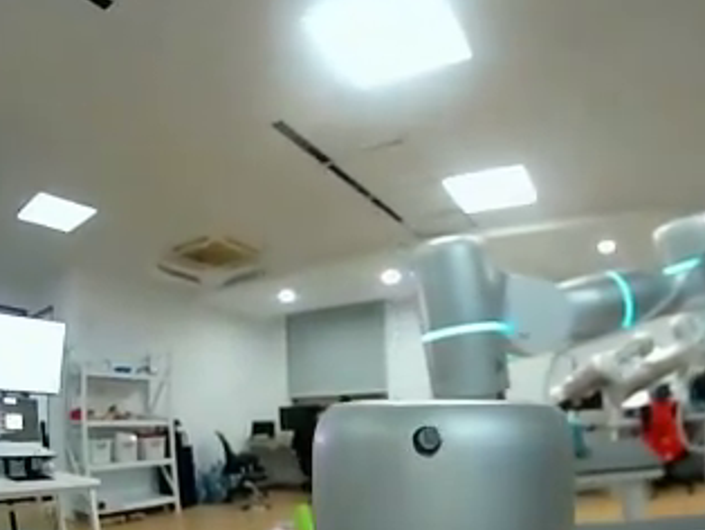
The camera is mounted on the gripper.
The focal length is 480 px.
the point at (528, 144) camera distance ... 114.3 in
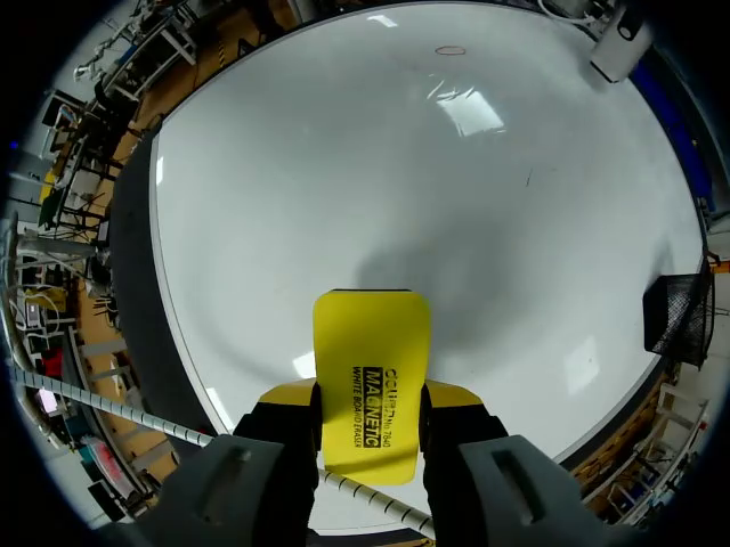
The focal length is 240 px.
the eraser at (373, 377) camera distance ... 3.6 in
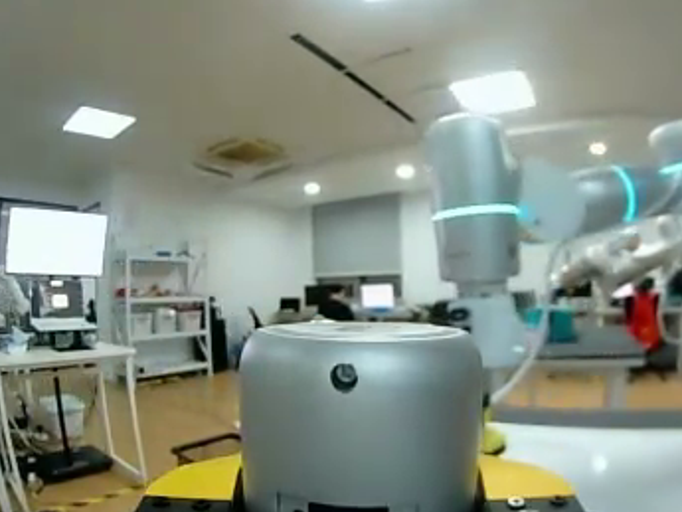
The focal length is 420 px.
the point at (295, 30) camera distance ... 94.0 in
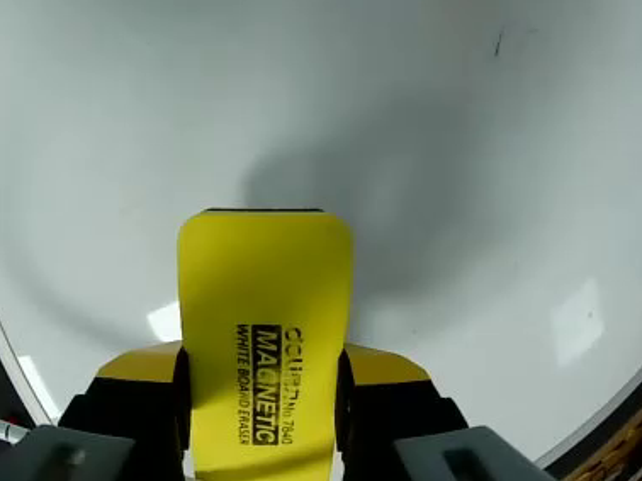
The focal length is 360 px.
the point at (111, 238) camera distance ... 5.9 in
